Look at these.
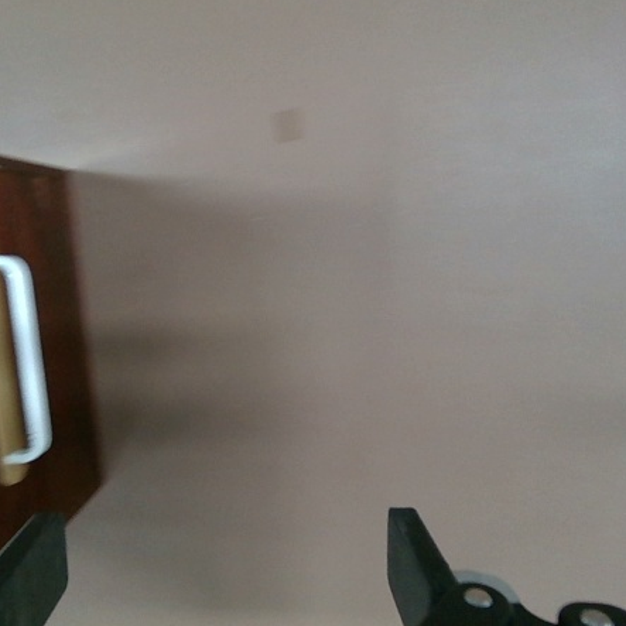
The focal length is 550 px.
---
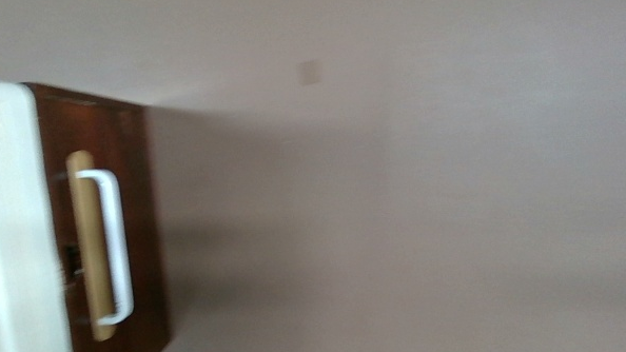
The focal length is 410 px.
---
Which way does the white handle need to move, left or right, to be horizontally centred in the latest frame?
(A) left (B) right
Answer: (B) right
